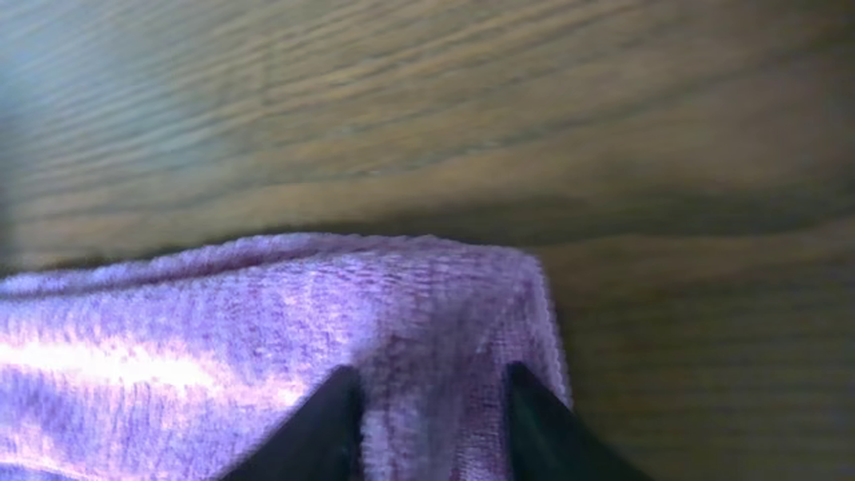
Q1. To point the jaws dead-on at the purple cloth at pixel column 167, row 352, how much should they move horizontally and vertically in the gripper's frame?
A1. The in-plane displacement from the gripper axis to the purple cloth at pixel column 167, row 352 amounts to 8.6 cm to the left and 2.4 cm down.

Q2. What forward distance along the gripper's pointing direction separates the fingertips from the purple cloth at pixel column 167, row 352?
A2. The purple cloth lies ahead of the gripper tips, along the gripper axis, by 4.3 cm.

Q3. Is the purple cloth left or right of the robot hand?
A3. Relative to the end effector, the purple cloth falls on the left.

